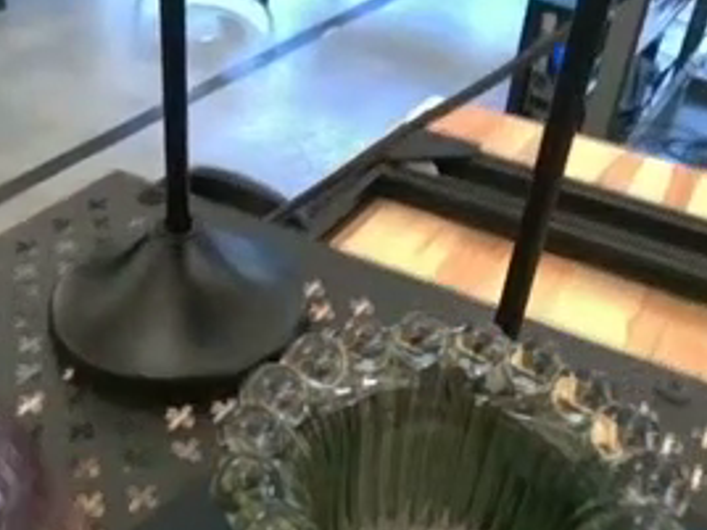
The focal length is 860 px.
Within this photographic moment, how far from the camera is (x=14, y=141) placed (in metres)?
2.57

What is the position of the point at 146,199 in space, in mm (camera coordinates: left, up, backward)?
(69, 22, -285)

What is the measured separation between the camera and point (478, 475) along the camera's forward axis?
3.20 inches

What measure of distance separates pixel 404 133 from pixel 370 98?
8.065 ft

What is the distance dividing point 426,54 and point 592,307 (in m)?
3.09

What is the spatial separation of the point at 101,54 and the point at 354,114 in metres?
1.02

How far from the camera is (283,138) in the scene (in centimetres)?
273.8

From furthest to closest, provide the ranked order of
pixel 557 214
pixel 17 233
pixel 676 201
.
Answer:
pixel 676 201
pixel 557 214
pixel 17 233

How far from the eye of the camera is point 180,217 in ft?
0.73

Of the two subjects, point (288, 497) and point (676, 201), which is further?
point (676, 201)

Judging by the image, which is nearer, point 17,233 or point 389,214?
point 17,233

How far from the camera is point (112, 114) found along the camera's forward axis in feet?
9.11

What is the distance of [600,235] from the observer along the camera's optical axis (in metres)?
0.55

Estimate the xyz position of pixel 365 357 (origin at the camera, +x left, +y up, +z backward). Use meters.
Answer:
(-0.001, -0.009, -0.083)

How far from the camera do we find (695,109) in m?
2.79

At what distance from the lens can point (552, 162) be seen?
16.1cm

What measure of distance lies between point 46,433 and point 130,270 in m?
0.05
